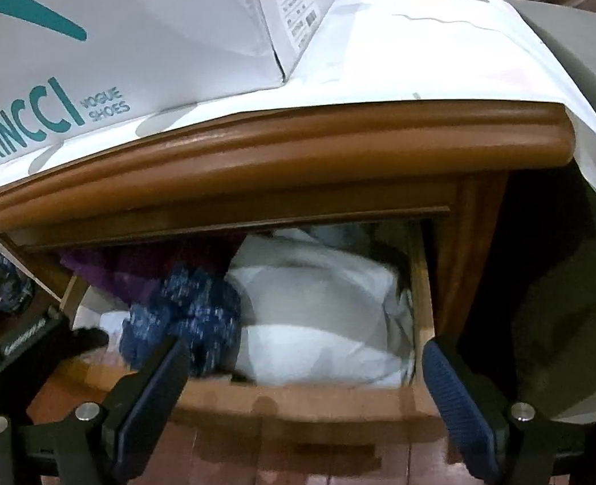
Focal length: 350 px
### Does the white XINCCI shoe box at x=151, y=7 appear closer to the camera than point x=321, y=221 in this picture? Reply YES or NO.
YES

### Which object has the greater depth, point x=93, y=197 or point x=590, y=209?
point x=590, y=209

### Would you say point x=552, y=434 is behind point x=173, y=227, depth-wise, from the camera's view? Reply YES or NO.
NO

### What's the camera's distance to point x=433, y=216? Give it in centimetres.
19.1 centimeters

